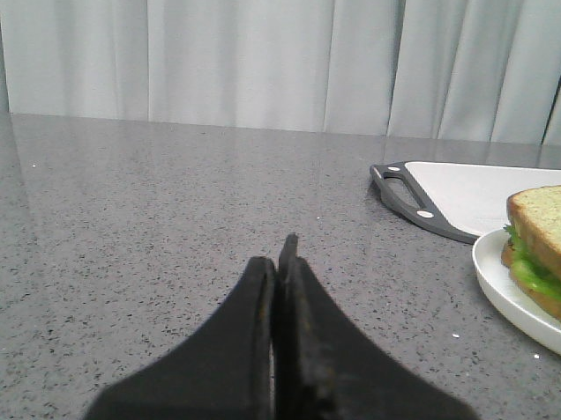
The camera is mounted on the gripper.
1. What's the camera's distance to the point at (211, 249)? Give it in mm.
I'd say 350 mm.
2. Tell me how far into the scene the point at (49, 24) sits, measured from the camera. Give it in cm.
Its depth is about 70.7 cm.
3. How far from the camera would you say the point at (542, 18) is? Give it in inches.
Looks like 27.6 in.
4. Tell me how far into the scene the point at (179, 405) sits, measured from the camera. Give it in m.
Approximately 0.055 m.
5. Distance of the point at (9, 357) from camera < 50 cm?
Yes.
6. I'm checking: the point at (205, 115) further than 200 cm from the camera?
No.
